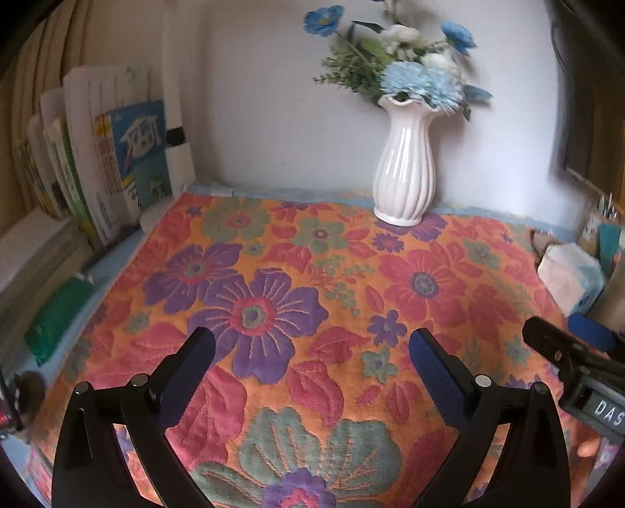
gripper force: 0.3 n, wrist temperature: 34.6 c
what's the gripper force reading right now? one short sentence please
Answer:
the gripper force is 0.3 n.
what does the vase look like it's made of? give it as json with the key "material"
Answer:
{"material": "ceramic"}
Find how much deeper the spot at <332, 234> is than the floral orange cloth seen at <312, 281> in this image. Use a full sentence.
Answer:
The spot at <332, 234> sits deeper in the scene than the floral orange cloth seen at <312, 281>, by 66 mm.
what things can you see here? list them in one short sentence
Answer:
there's a floral cloth on a table, a vase of flowers, a bunch of books and papers, and the gripper's two fingers.
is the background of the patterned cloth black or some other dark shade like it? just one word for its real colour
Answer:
orange
